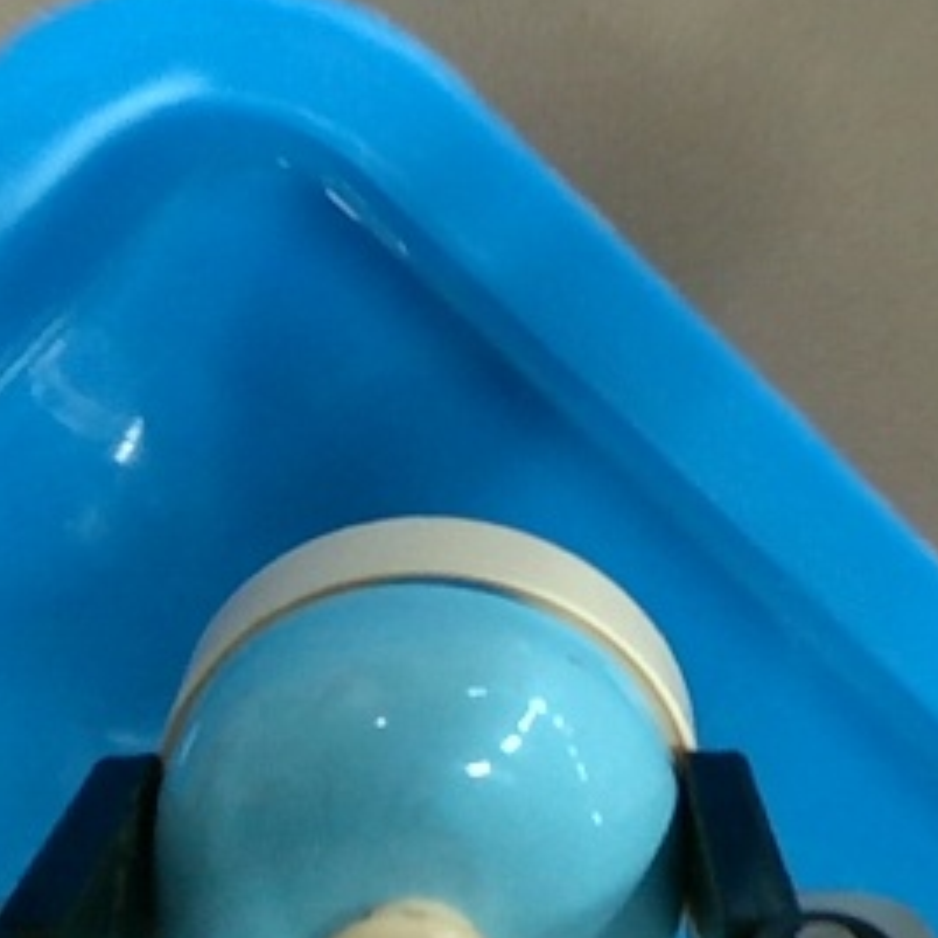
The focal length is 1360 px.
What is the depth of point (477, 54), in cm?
17.3
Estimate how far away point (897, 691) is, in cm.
16.7
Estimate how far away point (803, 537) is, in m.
0.159
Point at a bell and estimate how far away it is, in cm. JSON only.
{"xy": [418, 824], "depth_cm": 12.9}
